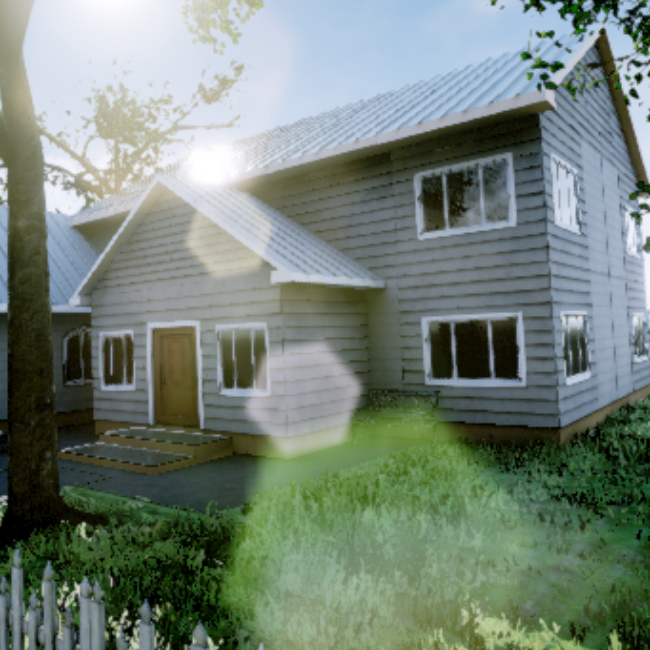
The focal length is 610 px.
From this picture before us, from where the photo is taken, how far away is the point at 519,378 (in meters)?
11.9

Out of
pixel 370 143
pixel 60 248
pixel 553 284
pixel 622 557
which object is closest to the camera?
pixel 622 557

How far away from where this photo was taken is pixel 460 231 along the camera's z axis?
1238cm

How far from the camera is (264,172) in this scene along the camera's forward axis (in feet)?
47.4

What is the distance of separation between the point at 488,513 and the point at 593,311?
26.0ft

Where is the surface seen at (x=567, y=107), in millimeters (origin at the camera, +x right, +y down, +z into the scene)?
(4946, -4542, 13131)

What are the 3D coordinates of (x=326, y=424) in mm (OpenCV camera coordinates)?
(-22, 1924, 12127)

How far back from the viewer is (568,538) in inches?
265

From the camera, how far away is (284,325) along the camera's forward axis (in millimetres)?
11167

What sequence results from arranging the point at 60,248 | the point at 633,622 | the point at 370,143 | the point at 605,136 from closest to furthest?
the point at 633,622, the point at 370,143, the point at 605,136, the point at 60,248

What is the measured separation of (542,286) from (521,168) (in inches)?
88.0

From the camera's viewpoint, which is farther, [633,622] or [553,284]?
[553,284]

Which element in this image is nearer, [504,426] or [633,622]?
[633,622]

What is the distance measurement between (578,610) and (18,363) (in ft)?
20.9

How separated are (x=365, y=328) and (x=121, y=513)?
7107mm

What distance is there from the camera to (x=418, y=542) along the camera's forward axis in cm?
608

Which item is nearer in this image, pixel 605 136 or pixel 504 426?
pixel 504 426

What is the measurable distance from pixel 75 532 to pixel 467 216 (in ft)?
29.9

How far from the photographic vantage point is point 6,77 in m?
7.37

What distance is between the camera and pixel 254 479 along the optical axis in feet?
32.2

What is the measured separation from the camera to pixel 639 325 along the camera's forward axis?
1880cm

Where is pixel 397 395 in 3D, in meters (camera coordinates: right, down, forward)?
(1.46, 1.47, 13.23)

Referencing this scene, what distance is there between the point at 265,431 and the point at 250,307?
2343 millimetres
